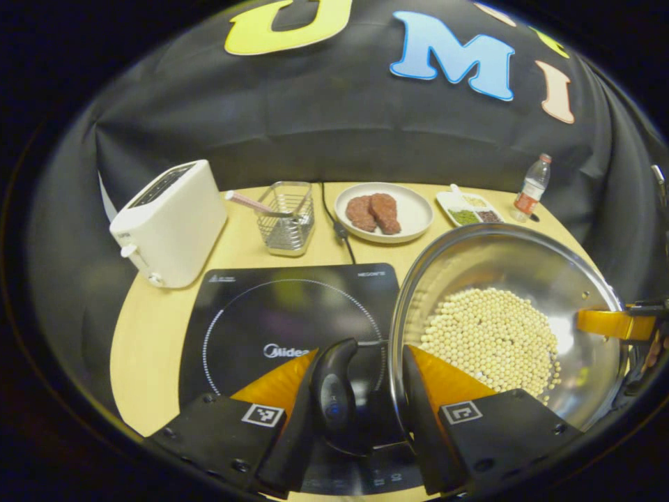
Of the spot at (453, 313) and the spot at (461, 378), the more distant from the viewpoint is the spot at (453, 313).
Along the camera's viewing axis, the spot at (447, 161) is 20.2 inches out.
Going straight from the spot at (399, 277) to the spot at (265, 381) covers 11.4 inches.
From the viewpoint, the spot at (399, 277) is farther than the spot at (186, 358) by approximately 5.8 inches.
